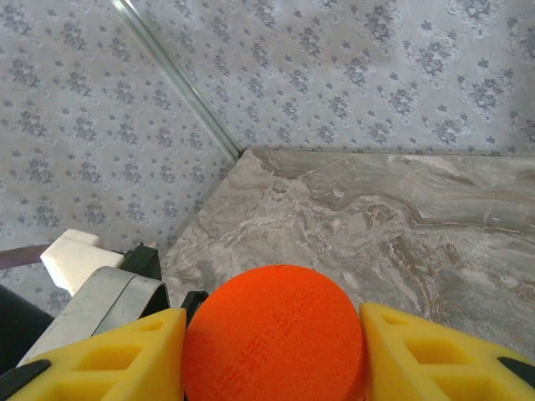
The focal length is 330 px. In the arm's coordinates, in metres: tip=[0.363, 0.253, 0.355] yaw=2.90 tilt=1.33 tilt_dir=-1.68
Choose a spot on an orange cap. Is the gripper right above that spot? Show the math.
Orange cap: pixel (277, 334)
Where the gripper would land: (272, 324)
Offset right in the image ≈ 0.005 m
Offset up in the image ≈ -0.007 m
Image right, in the arm's axes = (cos(yaw), sin(yaw)) = (cos(2.90), sin(2.90)) = (-0.971, 0.239)
Image up, in the arm's axes = (-sin(yaw), cos(yaw)) = (-0.239, -0.971)
Move = offset right × image right + offset up × image up = 0.005 × (-0.971, 0.239) + (-0.007) × (-0.239, -0.971) = (-0.003, 0.008) m
Goal = tip + move = (0.363, 0.253) + (-0.003, 0.008) = (0.360, 0.261) m
Length of the move = √((-0.003)² + 0.008²) = 0.009 m
Lined up (within 0.02 m)? 0.009 < 0.02, so yes
